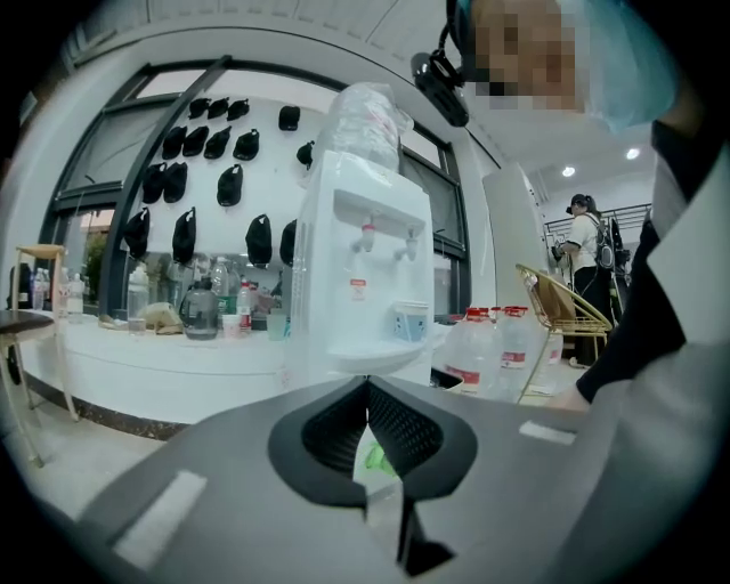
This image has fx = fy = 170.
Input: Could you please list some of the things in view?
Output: In view are a white water dispenser, black caps on the wall, plastic bottles, a gold-coloured chair and a stool.
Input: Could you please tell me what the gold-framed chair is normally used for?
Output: It is normally used for sitting on.
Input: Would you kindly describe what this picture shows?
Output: A gripper is in front of a white machine with two taps in a bright room, with black caps hanging behind it, bottles on a ledge and people to the right.
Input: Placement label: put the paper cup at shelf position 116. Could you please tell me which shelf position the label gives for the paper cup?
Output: Shelf position 116.
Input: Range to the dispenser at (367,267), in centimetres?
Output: 34.6 centimetres
